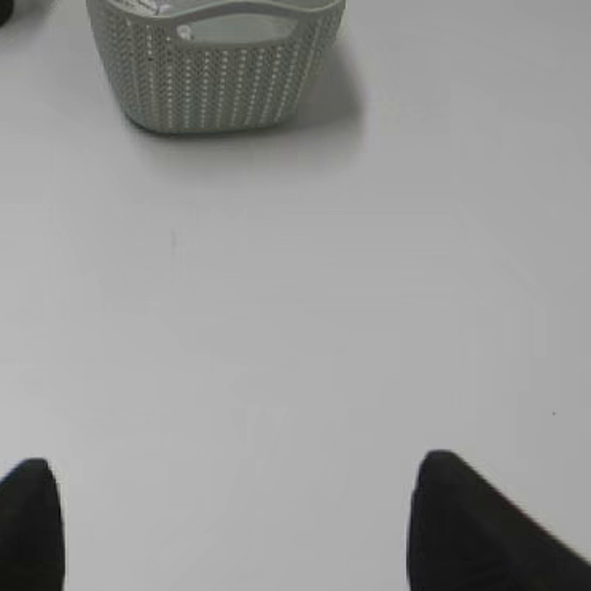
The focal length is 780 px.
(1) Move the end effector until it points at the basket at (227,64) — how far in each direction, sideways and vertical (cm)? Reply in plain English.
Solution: Pointing the fingers straight at the basket calls for a shift of 0.2 cm left and 3.9 cm up.
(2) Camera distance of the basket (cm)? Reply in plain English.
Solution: Along the camera's viewing axis, the basket is 44.2 cm out.
